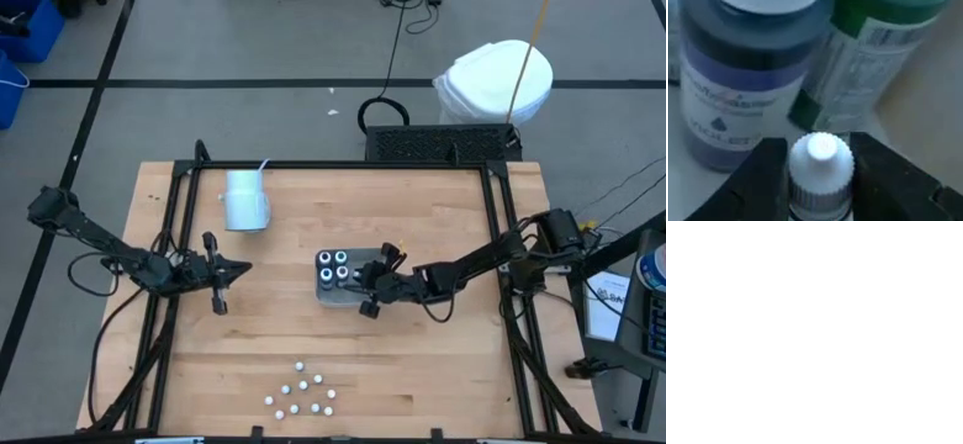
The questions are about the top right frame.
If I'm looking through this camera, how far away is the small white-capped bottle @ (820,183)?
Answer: 0.092m
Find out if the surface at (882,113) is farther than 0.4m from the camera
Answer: no
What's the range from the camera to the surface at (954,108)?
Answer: 0.144m
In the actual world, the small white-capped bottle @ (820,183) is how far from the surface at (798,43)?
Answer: 0.030m
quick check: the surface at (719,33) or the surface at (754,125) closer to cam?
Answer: the surface at (719,33)
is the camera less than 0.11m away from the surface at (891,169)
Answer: yes
